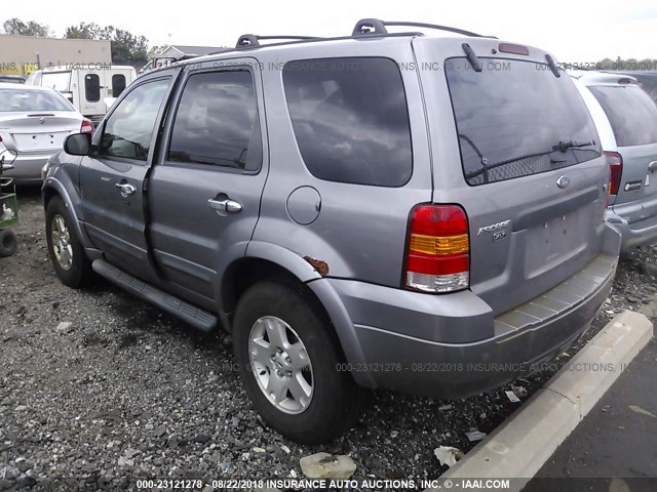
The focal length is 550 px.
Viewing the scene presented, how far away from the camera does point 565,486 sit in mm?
2615

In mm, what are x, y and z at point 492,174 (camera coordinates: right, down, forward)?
(689, -300, 2309)

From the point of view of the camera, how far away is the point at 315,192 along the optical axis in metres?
2.45

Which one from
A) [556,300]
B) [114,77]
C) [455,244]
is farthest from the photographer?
[114,77]

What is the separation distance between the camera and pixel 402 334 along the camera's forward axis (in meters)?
2.21

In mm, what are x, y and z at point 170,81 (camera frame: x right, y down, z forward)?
(-987, -1033, 3439)

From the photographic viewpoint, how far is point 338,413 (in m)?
2.56

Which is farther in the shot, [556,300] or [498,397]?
[498,397]

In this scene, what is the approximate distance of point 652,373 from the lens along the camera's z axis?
363 cm

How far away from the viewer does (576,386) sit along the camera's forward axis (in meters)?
3.22

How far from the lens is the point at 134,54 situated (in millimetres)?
68438

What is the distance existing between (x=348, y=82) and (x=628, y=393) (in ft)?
8.55

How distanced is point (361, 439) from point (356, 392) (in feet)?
1.48

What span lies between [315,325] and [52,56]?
1714 inches

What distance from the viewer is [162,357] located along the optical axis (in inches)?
143

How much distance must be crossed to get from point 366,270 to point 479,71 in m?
1.00

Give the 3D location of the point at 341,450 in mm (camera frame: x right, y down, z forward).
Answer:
(65, 1038, 2781)

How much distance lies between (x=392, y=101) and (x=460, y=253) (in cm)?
69

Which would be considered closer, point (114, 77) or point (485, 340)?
point (485, 340)

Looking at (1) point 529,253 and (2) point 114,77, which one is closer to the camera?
(1) point 529,253

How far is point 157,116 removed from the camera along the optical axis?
3.45 meters

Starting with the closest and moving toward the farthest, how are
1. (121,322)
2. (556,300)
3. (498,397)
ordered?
1. (556,300)
2. (498,397)
3. (121,322)

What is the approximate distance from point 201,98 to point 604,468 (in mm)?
2936
